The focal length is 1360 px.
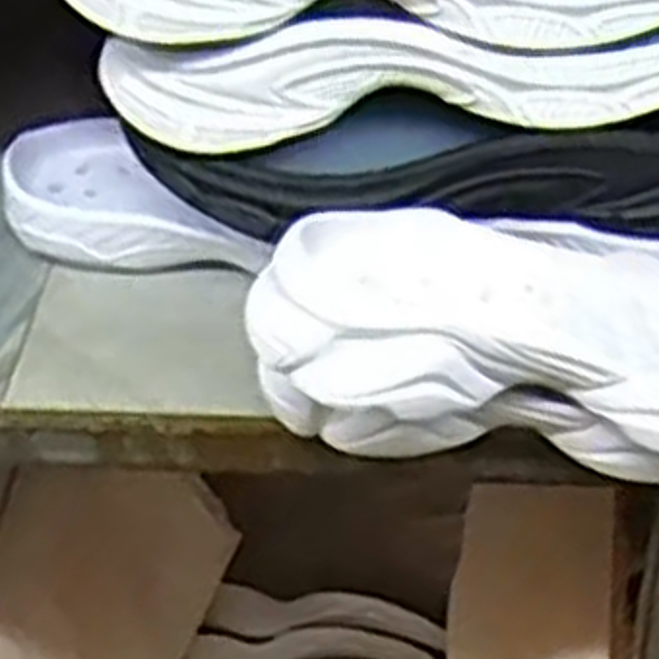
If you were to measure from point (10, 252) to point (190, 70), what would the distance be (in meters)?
0.150

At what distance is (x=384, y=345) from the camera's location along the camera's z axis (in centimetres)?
51.4

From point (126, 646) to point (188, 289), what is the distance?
2.255 feet

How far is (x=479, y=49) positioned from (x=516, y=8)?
0.078 ft

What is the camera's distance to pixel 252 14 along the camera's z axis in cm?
58.0

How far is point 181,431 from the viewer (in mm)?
621

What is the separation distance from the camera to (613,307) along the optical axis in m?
0.576

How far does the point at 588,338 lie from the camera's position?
0.552 meters

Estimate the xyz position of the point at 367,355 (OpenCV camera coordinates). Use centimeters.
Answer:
(1.4, 1.0, 51.6)

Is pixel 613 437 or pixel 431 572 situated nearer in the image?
pixel 613 437

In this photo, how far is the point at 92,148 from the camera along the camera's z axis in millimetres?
721

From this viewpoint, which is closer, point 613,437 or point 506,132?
point 613,437

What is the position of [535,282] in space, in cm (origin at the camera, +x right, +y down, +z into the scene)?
(8.7, -2.0, 57.3)

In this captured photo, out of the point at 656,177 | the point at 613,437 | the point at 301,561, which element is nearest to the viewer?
the point at 613,437

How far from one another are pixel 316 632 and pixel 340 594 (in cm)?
4.5

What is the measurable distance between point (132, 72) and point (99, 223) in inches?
3.21

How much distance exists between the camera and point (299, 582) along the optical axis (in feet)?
4.419

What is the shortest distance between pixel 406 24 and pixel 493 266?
10.9cm

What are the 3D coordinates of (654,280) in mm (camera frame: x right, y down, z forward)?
(142, -22, 588)

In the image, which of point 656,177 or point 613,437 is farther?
point 656,177

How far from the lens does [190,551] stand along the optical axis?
131.4 cm

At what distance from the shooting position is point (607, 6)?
56.4 cm

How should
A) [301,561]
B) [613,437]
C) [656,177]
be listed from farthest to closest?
[301,561], [656,177], [613,437]
